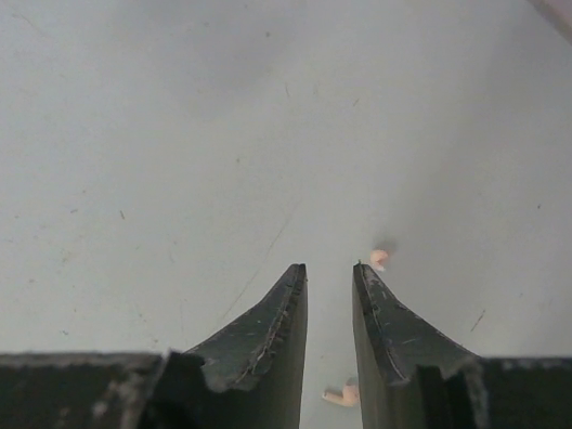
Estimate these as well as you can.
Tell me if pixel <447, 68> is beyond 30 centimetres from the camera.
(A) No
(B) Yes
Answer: B
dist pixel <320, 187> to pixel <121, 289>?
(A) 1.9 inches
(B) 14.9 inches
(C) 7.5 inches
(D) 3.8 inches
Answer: C
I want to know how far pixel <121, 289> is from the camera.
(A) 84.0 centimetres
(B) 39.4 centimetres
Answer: B
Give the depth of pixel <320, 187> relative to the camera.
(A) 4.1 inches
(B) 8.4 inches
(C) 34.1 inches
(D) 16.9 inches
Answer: D
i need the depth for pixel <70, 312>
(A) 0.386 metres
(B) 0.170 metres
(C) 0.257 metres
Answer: A
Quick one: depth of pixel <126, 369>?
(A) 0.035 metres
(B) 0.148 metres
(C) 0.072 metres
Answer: A
